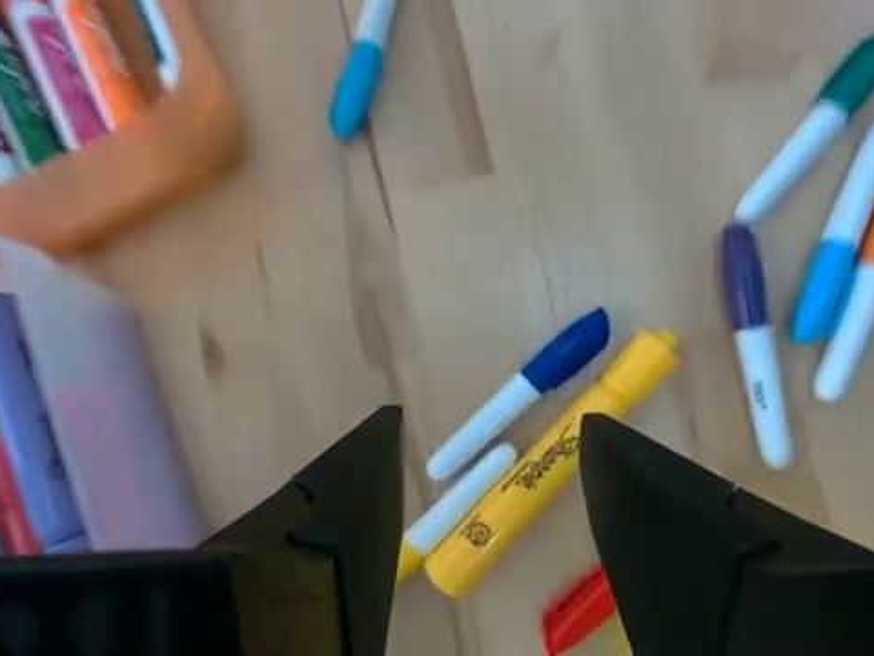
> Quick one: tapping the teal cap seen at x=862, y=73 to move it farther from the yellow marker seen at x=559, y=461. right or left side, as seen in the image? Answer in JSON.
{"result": "left"}
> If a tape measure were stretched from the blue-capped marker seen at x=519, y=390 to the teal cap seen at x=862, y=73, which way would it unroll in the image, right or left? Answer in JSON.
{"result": "right"}
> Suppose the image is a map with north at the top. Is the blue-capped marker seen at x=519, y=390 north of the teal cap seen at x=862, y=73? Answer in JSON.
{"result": "no"}
